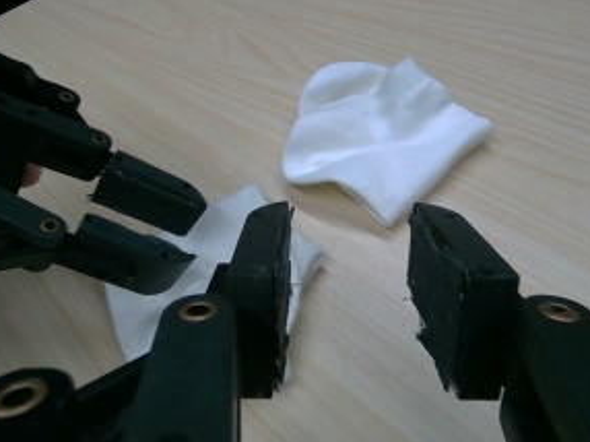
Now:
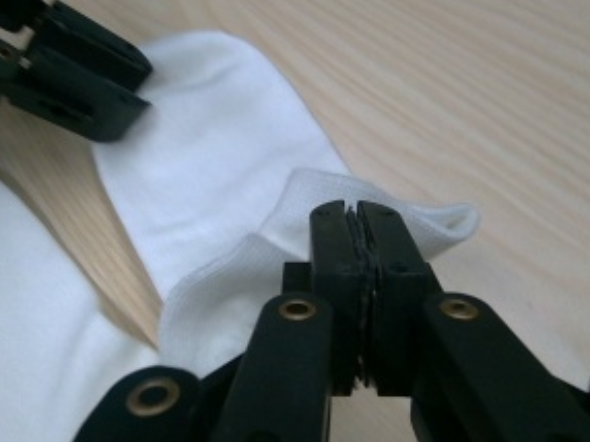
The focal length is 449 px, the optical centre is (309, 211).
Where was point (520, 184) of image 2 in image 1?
[544, 135]
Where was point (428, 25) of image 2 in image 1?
[453, 50]
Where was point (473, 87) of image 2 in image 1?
[495, 83]
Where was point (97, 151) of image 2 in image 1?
moved
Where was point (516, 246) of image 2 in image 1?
[551, 172]
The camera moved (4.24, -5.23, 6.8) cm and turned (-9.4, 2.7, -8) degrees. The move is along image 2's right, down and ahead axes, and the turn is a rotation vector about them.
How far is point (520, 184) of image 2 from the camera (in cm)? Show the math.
Match in image 1: (544, 135)
Lens distortion: small
Without the rotation = (544, 135) rotated by (9.4, -2.7, 8) degrees = (539, 93)
Disparity in y = 93 - 184 = -91 px
Pixels from centre = 93 - 211 = -118 px
Depth = (focal length * move down - pixels from centre * move ahead) / disparity = (449 * (-5.23) - (-118) * 6.8) / (-91) = (-2348.27 - (-802.4)) / (-91) = -1545.87 / (-91) = 17.0 cm
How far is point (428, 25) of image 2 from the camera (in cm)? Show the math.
Match in image 1: (453, 50)
Lens distortion: small
Without the rotation = (453, 50) rotated by (9.4, -2.7, 8) degrees = (467, -13)
Disparity in x = 467 - 428 = 39 px
Pixels from centre = 467 - 309 = 158 px
Depth = (focal length * move right - pixels from centre * move ahead) / disparity = (449 * 4.24 - 158 * 6.8) / 39 = (1903.76 - 1074.4) / 39 = 829.36 / 39 = 21.3 cm
